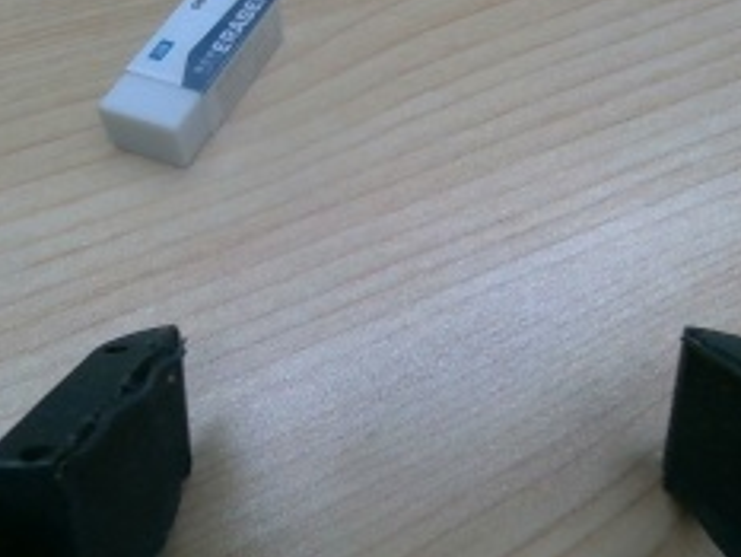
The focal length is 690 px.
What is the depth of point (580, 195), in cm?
12.9
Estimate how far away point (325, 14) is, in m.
0.15
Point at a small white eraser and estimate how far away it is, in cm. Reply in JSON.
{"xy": [182, 84], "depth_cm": 12.7}
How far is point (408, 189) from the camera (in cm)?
13.0
